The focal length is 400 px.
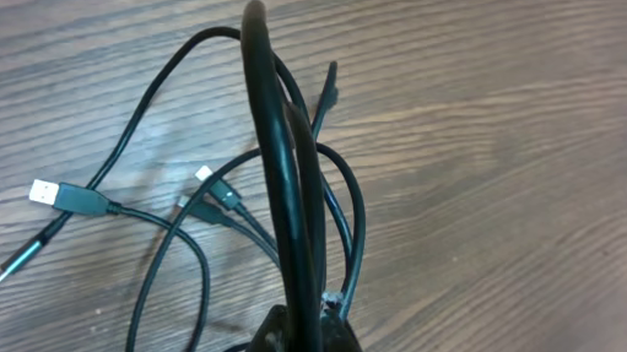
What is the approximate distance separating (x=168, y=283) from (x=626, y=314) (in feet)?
1.640

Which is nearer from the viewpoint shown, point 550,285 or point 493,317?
point 493,317

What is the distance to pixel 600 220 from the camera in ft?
1.475

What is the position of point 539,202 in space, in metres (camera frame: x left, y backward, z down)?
(-0.234, -0.412, 0.028)

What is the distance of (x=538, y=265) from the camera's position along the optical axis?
40.2 centimetres

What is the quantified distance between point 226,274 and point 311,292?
21.9 cm

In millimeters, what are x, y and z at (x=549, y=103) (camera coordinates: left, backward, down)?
(-257, -436, -79)

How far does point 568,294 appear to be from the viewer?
0.416m

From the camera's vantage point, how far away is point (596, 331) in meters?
0.427

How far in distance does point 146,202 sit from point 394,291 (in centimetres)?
20.6

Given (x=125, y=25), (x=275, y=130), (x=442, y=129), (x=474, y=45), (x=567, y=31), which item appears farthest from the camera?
(x=567, y=31)

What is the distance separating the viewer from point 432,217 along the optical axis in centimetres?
35.5

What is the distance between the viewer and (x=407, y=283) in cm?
33.7

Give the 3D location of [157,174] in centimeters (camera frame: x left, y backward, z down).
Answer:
(10.5, -26.7, -0.1)

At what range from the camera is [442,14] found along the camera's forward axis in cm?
38.8

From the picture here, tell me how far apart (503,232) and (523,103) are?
0.139m

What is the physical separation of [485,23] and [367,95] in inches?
6.69

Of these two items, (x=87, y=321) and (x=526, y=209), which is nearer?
(x=87, y=321)

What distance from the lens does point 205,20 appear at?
0.959ft

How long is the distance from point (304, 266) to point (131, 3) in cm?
27.3

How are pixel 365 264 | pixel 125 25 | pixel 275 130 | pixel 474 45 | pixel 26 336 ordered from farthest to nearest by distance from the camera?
pixel 474 45 → pixel 365 264 → pixel 125 25 → pixel 26 336 → pixel 275 130

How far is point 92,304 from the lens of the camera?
24.2 cm

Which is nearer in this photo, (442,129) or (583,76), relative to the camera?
(442,129)
